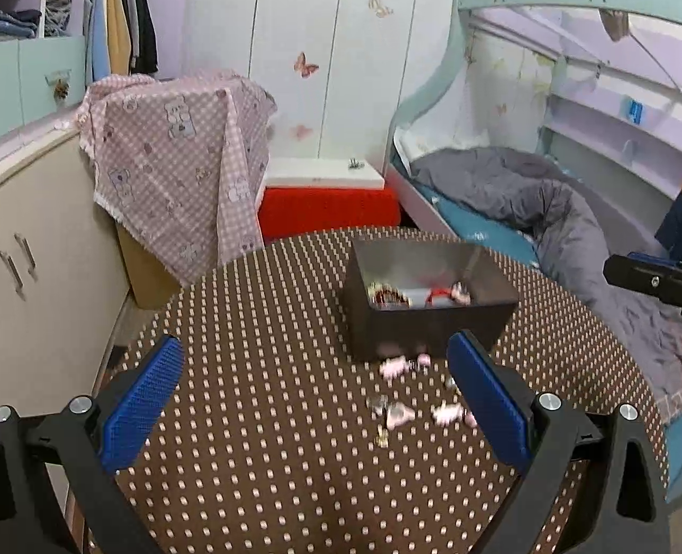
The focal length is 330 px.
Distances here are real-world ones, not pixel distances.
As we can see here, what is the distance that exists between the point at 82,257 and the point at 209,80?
75.4 centimetres

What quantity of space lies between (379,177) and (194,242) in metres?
0.92

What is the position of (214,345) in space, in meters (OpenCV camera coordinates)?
(-0.106, 0.060, 0.260)

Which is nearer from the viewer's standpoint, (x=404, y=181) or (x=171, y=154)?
(x=171, y=154)

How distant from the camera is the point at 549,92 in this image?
1.62m

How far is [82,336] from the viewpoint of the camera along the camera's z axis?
73.2 cm

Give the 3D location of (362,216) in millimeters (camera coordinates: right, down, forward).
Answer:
(103, -286, 1532)

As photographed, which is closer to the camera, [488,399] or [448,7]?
[488,399]

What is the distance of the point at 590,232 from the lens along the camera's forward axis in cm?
79.9

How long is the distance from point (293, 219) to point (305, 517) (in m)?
1.38

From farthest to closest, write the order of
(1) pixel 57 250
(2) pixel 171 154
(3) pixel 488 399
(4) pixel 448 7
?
1. (4) pixel 448 7
2. (2) pixel 171 154
3. (1) pixel 57 250
4. (3) pixel 488 399

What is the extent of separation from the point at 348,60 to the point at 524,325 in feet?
5.04

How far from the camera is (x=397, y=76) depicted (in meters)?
1.46

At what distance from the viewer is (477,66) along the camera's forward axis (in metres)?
1.47

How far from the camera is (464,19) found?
1263 millimetres

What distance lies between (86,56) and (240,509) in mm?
1239

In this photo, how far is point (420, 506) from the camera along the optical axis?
175 mm

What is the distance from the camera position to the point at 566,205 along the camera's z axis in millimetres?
915

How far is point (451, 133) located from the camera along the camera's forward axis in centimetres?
170.1

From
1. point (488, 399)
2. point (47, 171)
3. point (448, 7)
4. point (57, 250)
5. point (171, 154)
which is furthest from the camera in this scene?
point (448, 7)

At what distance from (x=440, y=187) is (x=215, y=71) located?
3.707 feet

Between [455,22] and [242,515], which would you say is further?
[455,22]

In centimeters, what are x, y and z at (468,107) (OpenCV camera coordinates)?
(77.0, -96.5, 162.4)
